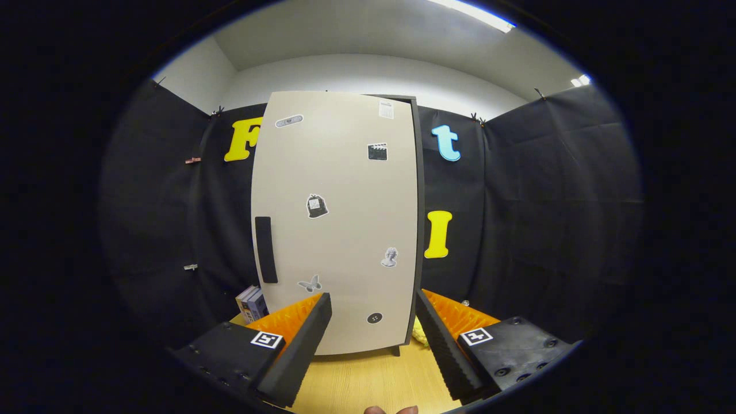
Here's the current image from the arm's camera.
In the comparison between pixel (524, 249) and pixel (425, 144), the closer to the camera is pixel (524, 249).
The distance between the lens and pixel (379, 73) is 100.6 cm.
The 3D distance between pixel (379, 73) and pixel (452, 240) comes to 146.5 cm.
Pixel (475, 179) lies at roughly 112.7 cm from the camera.
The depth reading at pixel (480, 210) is 114.2 cm.
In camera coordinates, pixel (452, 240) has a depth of 112.9 cm.
